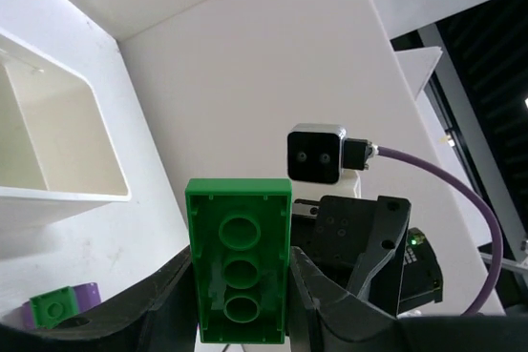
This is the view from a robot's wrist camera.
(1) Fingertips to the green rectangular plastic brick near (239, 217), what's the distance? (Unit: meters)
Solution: 0.037 m
